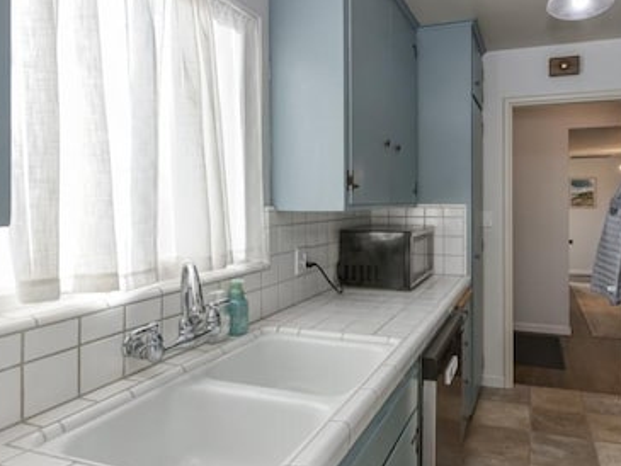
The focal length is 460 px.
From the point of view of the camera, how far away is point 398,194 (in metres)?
2.33

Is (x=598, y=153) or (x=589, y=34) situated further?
(x=598, y=153)

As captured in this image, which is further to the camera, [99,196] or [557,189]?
[557,189]

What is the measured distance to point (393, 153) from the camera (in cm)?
225

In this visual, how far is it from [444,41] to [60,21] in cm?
213

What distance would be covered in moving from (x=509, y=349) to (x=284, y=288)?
1929 mm

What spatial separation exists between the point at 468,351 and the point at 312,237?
48.0 inches

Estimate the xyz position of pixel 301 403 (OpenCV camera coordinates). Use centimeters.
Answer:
(-1, 39, 110)

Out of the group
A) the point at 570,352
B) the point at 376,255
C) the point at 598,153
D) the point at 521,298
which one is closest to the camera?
the point at 376,255

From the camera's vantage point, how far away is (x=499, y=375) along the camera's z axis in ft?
9.91

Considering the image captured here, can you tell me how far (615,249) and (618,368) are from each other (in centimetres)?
97

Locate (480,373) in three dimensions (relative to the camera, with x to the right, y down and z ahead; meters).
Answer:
(1.16, 0.95, 2.99)

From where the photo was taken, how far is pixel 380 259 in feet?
7.21

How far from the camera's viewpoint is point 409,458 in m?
1.40

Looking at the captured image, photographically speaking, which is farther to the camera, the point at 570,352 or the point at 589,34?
the point at 570,352

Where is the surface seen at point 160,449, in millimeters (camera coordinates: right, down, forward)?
(-330, 495, 1152)

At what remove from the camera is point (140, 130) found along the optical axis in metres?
1.27

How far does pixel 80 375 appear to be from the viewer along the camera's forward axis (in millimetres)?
1148

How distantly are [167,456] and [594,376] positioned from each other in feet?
10.5

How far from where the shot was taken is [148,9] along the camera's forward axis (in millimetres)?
1274

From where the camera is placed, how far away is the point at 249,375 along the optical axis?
1.48 m

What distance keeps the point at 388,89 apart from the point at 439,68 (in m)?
0.67

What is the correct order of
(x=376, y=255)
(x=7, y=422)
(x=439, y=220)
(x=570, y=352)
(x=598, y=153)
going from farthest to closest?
(x=598, y=153) → (x=570, y=352) → (x=439, y=220) → (x=376, y=255) → (x=7, y=422)
